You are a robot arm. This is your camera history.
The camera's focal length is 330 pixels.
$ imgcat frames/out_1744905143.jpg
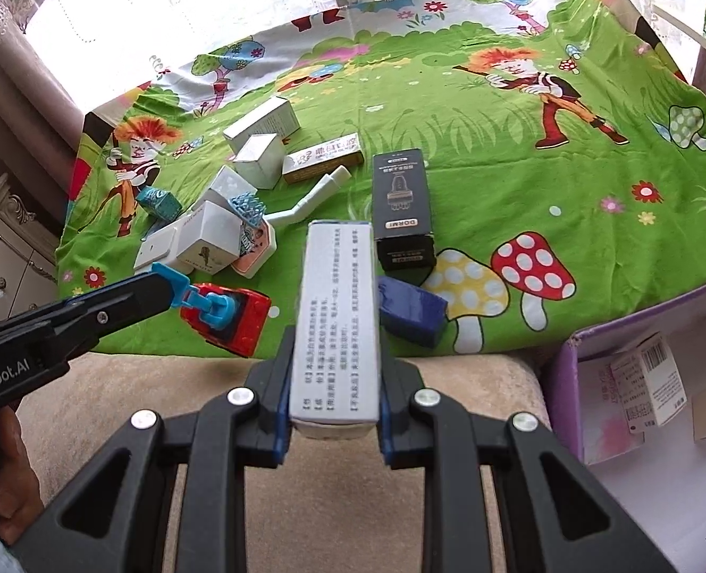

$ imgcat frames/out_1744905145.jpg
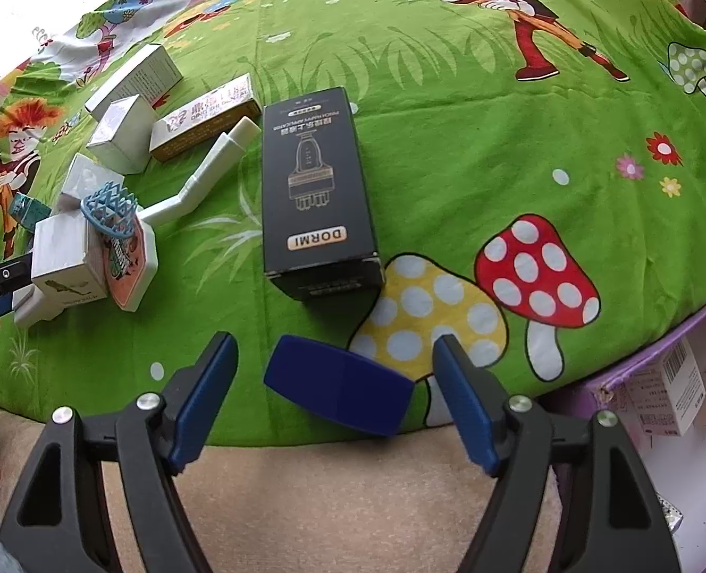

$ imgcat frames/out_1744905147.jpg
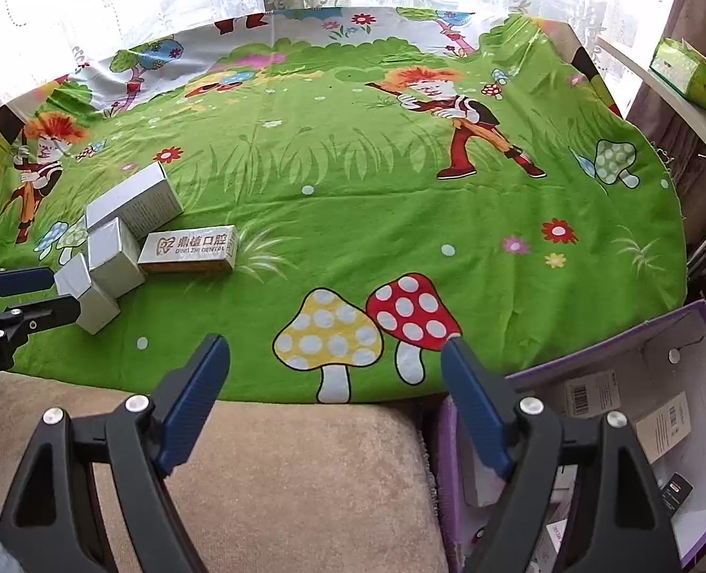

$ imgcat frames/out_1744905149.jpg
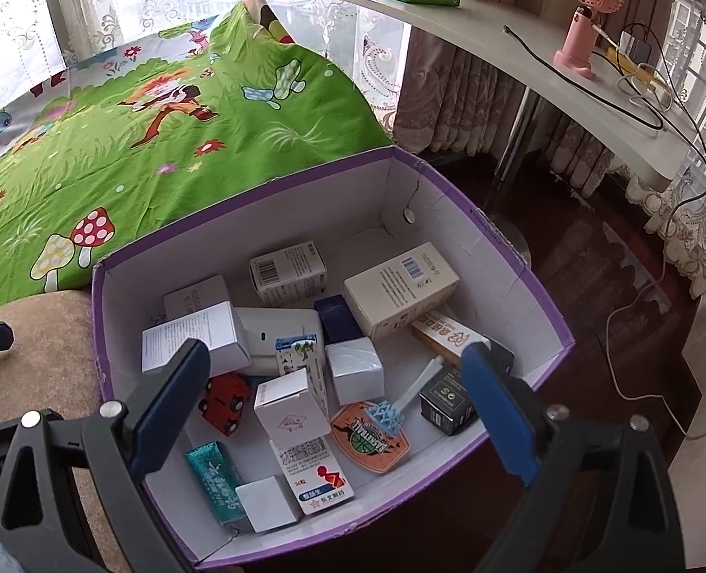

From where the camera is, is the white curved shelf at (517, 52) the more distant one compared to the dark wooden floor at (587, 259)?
Nope
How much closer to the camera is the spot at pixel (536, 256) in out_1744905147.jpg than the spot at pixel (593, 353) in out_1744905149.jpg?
71.0 cm
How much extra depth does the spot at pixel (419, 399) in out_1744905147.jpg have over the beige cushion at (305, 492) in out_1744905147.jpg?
Approx. 7.1 cm
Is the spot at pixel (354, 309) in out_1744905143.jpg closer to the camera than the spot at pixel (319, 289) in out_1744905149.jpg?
Yep
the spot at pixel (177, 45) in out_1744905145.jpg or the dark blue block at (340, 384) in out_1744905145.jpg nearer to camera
The dark blue block at (340, 384) in out_1744905145.jpg
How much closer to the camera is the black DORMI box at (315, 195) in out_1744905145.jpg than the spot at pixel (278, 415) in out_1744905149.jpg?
9.5 cm
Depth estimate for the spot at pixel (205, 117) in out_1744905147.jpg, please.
Approx. 34.3 cm
